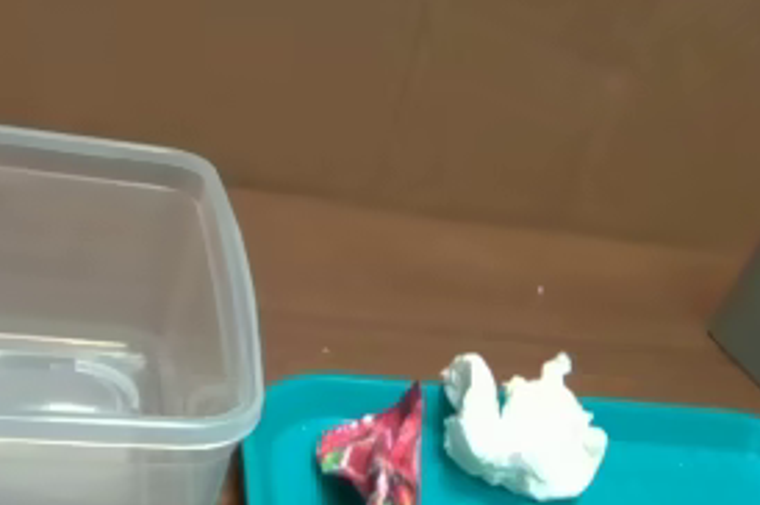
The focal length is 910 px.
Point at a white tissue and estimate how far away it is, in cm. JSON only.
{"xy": [531, 448], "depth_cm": 37.8}
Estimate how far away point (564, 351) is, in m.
0.519
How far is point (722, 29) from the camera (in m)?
0.614
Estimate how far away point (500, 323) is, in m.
0.530
